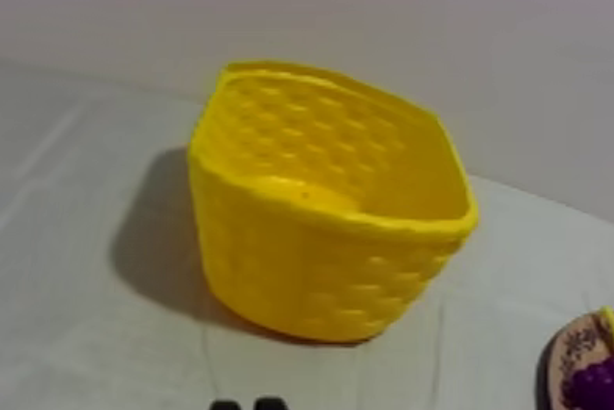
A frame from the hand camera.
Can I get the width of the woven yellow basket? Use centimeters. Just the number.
17.0
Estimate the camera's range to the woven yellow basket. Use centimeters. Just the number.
56.0
